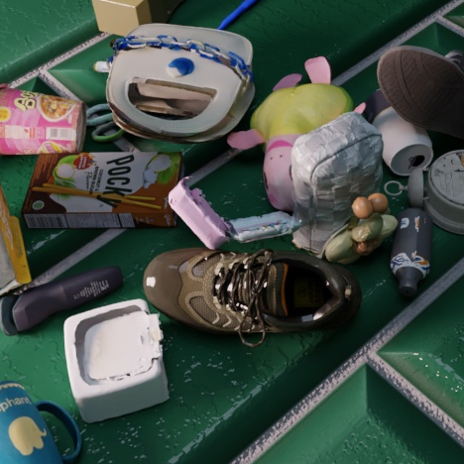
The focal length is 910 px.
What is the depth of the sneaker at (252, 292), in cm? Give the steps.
Edge pixels: (143, 293), (361, 297)
Actual size parallel to the image plane ≈ 22.7 cm
Size in pixels = √((361 - 143)² + (297 - 293)²) = 218 px
Distance = focal length · actual size / size in pixels = 910 · 22.7 / 218 = 94.8 cm
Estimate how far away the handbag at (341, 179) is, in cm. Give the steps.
Edge pixels: (317, 127), (319, 254)
Actual size parallel to the image plane ≈ 14.3 cm
Size in pixels = √((319 - 317)² + (254 - 127)²) = 127 px
Distance = focal length · actual size / size in pixels = 910 · 14.3 / 127 = 102.5 cm
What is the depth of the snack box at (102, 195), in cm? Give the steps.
Edge pixels: (29, 181), (179, 181)
Actual size parallel to the image plane ≈ 18.8 cm
Size in pixels = 179 - 29 = 150 px
Distance = focal length · actual size / size in pixels = 910 · 18.8 / 150 = 114.1 cm
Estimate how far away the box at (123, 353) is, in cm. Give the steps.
Edge pixels: (103, 306), (131, 413)
Actual size parallel to the image plane ≈ 11.6 cm
Size in pixels = √((131 - 103)² + (413 - 306)²) = 111 px
Distance = focal length · actual size / size in pixels = 910 · 11.6 / 111 = 95.1 cm
